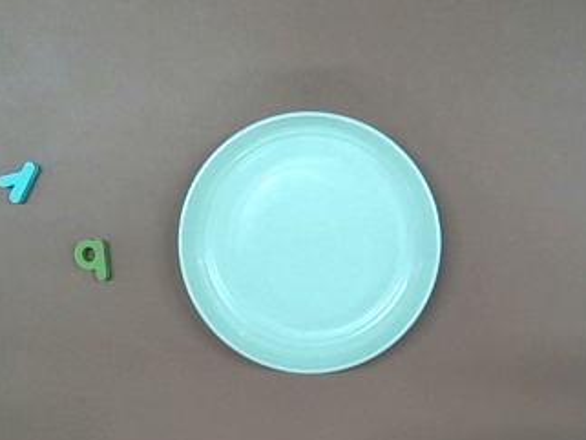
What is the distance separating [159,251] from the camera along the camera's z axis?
0.572 meters

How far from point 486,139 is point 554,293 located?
0.133 m

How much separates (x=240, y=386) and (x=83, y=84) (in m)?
0.268

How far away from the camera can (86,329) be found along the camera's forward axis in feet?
1.895

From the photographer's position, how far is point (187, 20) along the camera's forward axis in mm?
563

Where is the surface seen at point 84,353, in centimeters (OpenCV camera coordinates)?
(-17.0, 11.0, 57.9)

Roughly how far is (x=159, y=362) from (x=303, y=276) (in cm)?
13.9

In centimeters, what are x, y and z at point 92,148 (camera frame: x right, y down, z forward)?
(-15.7, -5.5, 57.2)

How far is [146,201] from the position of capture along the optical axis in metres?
0.571

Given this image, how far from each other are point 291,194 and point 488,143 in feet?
0.520

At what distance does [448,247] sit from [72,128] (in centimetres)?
31.0

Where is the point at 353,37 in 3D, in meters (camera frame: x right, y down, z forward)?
(0.047, -0.138, 0.556)

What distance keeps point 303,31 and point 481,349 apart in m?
0.286

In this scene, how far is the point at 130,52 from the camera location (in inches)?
22.32

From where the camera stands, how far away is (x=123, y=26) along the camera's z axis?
566 mm

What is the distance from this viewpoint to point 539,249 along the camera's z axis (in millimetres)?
553

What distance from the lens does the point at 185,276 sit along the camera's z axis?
54.7cm

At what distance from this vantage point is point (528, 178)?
0.551 meters
